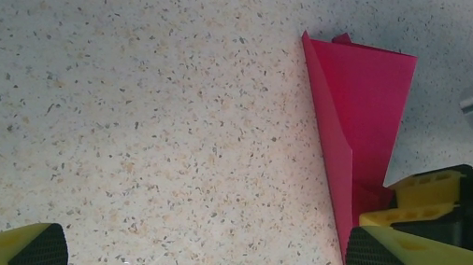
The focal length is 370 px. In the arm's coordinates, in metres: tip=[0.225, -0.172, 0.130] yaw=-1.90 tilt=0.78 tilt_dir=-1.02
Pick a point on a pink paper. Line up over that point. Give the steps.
Pink paper: at (360, 82)
Where the gripper would land: (87, 191)
Offset right in the image ≈ 0.196 m
Offset up in the image ≈ 0.073 m
Image right, in the arm's axes = (cos(yaw), sin(yaw)) = (cos(-1.90), sin(-1.90)) = (-0.323, -0.946)
Image up, in the arm's axes = (-sin(yaw), cos(yaw)) = (0.946, -0.323)
Move = offset right × image right + offset up × image up = 0.196 × (-0.323, -0.946) + 0.073 × (0.946, -0.323) = (0.006, -0.209) m
New position = tip + move = (0.225, -0.172) + (0.006, -0.209) = (0.231, -0.381) m
Length of the move = √(0.006² + (-0.209)²) = 0.209 m
Lined up already (within 0.02 m)? 0.209 ≥ 0.02, so no
